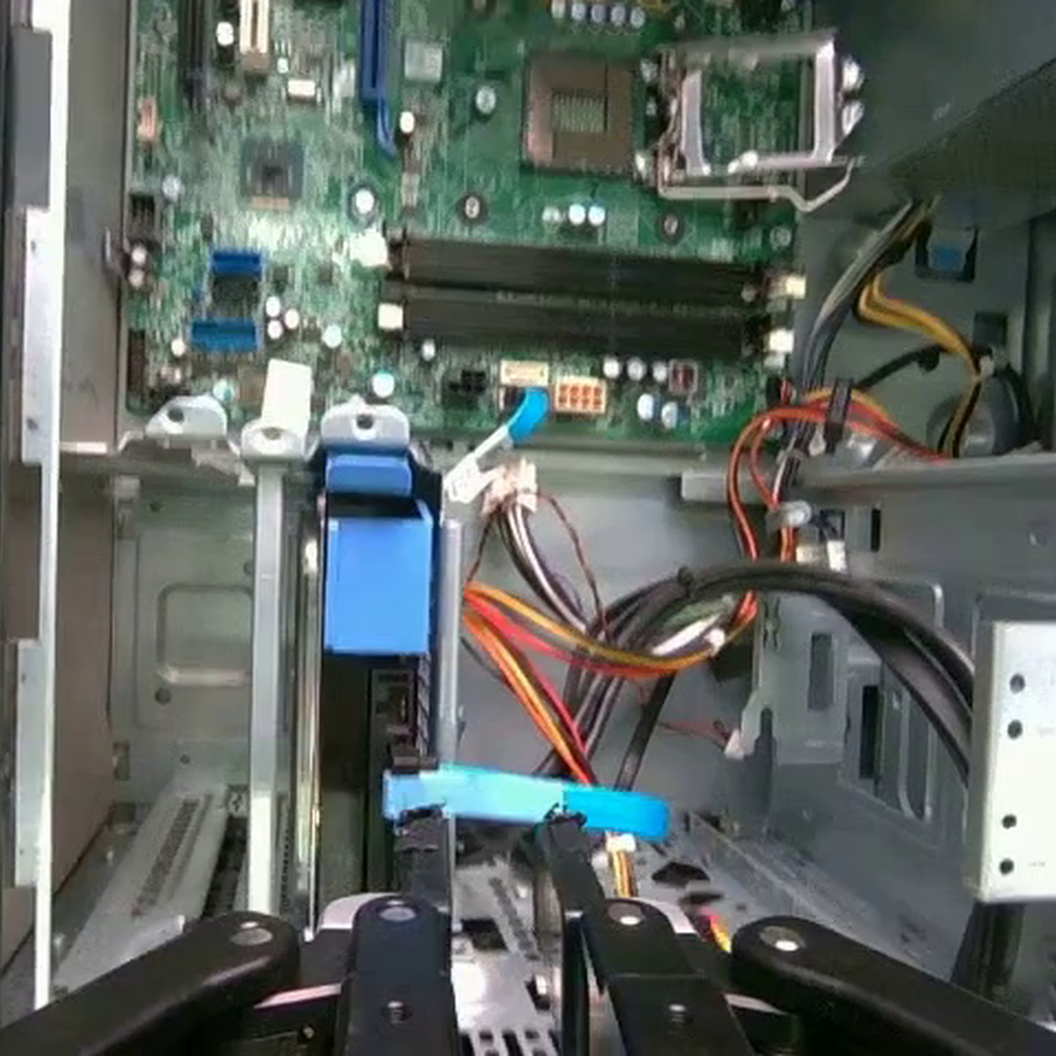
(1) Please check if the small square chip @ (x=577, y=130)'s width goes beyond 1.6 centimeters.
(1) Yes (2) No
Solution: 1
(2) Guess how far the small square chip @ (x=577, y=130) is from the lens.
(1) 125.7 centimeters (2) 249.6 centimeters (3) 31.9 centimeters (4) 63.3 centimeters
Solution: 3
